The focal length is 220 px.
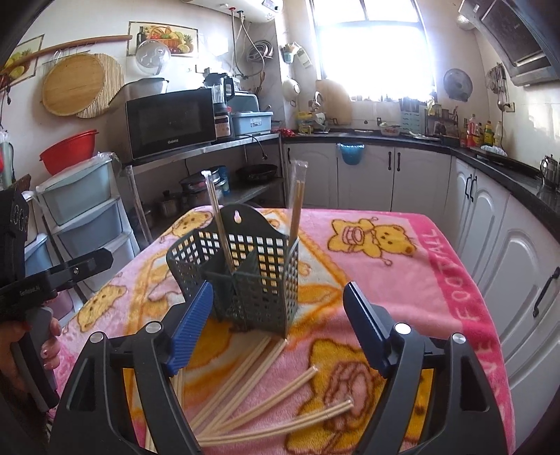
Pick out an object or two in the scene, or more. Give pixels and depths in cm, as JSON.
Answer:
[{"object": "blanket-covered table", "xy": [455, 280], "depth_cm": 29.6}, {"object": "microwave", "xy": [172, 121], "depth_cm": 73.2}]

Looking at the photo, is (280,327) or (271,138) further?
(271,138)

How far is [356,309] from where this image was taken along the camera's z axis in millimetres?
93

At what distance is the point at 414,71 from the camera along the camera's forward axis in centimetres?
123.3

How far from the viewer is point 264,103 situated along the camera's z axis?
5.625ft

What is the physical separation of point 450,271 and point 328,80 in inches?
77.75

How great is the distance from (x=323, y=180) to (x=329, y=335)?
141.5cm

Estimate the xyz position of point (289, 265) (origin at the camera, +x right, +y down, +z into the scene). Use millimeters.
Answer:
(13, 40, 247)

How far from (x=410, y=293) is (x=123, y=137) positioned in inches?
42.08

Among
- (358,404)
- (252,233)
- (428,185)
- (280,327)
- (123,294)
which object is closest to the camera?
(358,404)

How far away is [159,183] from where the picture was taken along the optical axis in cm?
113.8

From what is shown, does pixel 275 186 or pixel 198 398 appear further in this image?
pixel 275 186

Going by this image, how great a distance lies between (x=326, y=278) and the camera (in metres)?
0.370

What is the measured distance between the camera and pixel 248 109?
1481mm

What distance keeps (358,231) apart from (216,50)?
1.730 meters

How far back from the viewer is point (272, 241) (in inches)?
11.42

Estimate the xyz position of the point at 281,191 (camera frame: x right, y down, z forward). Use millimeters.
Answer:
(27, -312, 1734)

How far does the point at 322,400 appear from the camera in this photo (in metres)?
0.180
